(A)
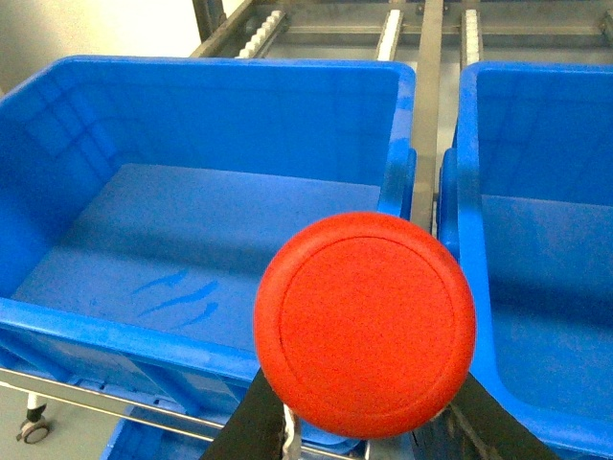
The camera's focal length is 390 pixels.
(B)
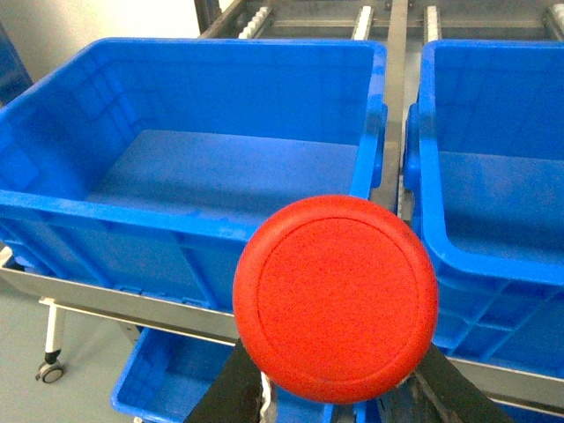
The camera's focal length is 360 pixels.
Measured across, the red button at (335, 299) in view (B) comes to 4 centimetres.
